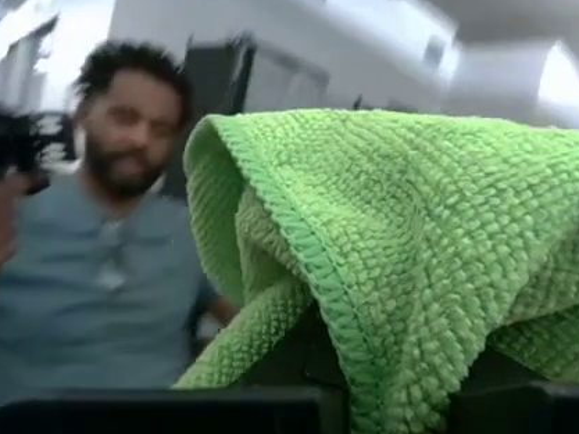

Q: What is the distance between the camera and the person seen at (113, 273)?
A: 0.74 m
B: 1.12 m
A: A
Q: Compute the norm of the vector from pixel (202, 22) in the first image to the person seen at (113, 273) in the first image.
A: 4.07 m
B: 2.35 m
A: B
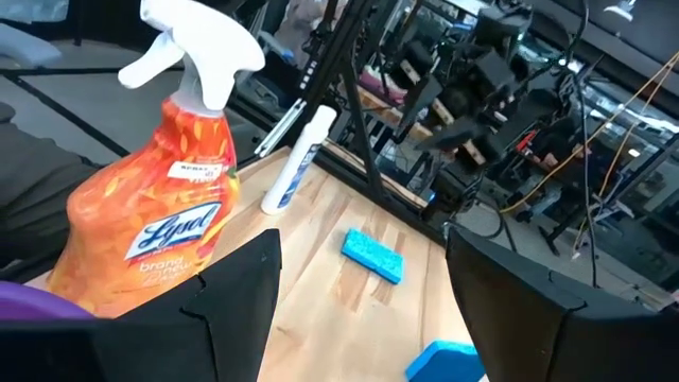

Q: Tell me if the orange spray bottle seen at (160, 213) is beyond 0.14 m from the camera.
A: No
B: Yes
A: B
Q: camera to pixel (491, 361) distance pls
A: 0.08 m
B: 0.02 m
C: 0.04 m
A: A
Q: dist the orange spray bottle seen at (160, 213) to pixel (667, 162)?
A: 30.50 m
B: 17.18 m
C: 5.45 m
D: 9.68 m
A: C
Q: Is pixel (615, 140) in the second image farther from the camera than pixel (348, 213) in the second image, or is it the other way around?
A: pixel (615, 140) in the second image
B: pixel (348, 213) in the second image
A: A
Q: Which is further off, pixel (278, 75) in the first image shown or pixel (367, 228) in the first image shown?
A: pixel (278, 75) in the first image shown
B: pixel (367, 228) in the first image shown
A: A
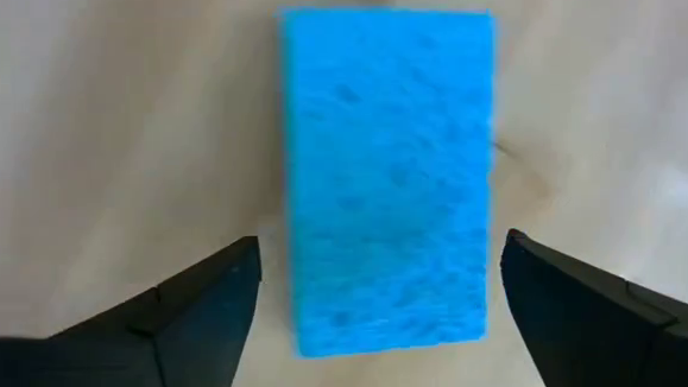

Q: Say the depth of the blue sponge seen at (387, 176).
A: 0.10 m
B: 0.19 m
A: A
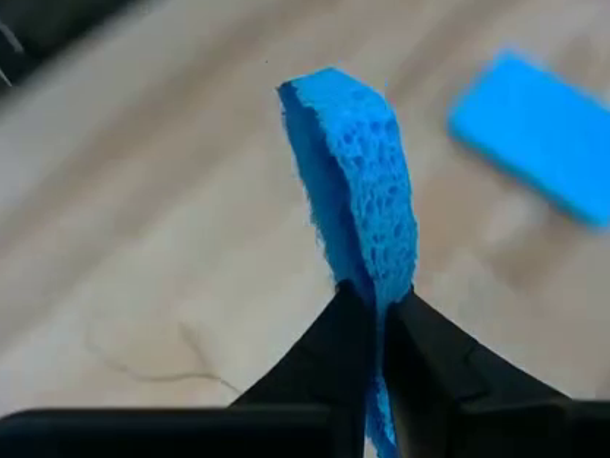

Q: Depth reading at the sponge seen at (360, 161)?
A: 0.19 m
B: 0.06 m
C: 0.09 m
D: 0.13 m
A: C
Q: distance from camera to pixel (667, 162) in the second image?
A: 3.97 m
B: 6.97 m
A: A
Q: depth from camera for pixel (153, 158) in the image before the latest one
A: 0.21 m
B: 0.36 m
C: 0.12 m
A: C
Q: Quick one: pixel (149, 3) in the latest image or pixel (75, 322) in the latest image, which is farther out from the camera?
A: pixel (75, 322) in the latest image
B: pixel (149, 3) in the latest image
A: B
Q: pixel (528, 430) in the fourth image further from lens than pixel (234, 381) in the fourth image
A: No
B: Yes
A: A
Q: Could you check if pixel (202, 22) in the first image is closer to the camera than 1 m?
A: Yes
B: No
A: B
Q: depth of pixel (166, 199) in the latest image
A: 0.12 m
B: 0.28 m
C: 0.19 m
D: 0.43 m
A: B
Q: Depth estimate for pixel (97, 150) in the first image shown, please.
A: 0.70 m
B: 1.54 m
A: A
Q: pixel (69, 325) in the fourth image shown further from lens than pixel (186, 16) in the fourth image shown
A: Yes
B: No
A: B
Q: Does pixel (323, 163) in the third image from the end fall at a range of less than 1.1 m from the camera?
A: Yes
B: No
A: A
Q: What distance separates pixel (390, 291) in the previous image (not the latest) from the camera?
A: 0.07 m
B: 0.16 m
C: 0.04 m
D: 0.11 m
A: D
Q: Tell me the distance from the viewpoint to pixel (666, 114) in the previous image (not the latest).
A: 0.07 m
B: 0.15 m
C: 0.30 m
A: B
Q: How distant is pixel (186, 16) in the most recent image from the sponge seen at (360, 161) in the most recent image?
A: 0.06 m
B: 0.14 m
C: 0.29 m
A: C
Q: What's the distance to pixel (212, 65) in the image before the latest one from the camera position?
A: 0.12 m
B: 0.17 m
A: A
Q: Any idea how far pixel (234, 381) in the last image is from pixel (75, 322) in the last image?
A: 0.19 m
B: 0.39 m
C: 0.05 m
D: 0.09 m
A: D
